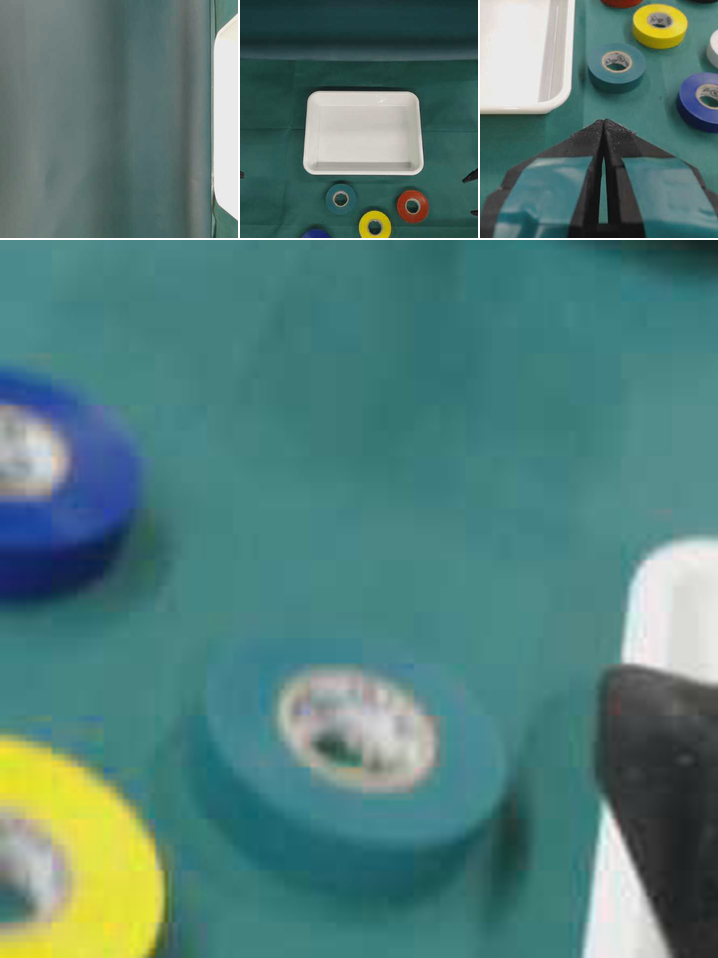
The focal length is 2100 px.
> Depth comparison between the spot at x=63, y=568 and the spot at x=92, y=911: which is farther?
The spot at x=63, y=568.
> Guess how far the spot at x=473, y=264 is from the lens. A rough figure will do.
About 708 mm.
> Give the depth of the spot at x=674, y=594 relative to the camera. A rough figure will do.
About 508 mm.
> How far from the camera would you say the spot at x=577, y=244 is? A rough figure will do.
About 741 mm.
